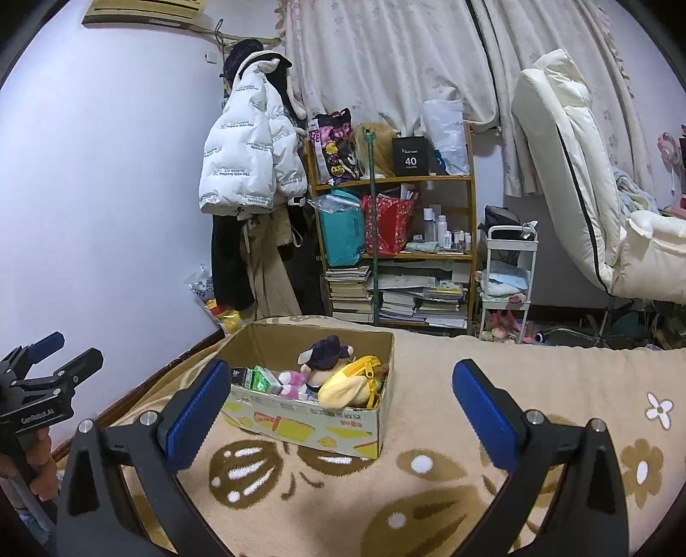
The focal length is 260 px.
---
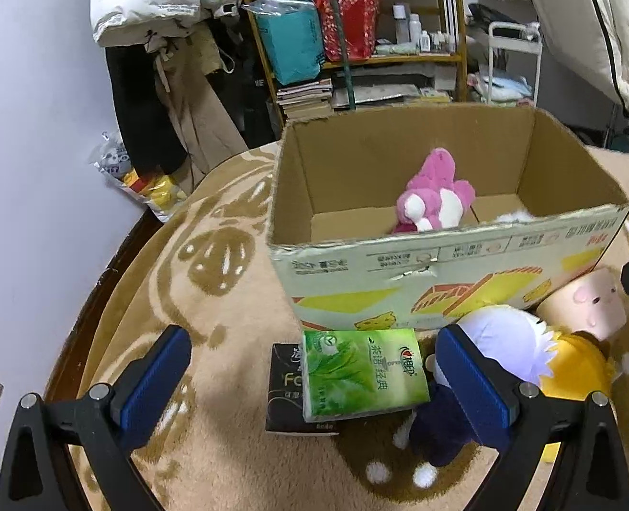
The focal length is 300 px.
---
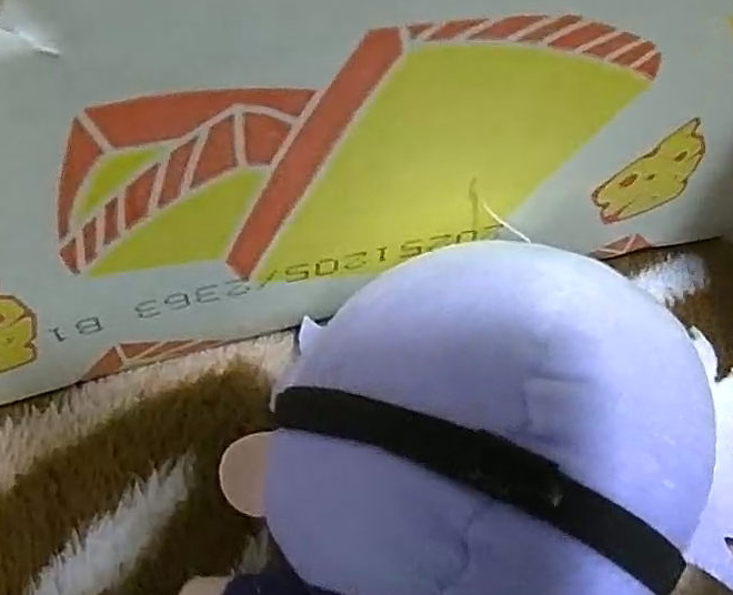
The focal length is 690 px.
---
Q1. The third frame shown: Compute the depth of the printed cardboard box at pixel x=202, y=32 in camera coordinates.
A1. 7.1 cm

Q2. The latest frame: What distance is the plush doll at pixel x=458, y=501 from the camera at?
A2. 7.4 cm

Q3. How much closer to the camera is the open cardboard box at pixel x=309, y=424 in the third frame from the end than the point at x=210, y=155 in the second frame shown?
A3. 70.4 cm

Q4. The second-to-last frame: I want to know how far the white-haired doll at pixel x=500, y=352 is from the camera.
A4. 13.5 cm

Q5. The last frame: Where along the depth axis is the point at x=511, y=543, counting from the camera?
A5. 7.2 cm

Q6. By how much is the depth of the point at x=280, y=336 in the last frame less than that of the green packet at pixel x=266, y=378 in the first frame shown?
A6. 21.3 cm

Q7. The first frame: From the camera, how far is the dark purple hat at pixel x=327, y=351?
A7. 30.7 cm

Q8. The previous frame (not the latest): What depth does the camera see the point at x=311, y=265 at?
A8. 13.9 cm

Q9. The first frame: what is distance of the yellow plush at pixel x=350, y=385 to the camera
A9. 24.6 cm

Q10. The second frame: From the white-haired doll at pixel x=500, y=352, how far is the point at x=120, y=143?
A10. 110.9 cm

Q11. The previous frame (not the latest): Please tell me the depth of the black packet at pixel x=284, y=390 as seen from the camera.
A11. 17.8 cm

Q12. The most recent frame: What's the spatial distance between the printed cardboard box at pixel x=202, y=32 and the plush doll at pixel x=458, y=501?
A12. 6.0 cm

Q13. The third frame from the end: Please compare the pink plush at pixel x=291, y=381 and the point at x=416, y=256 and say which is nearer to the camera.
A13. The pink plush at pixel x=291, y=381

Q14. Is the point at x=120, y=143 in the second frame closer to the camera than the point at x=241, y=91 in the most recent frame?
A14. No

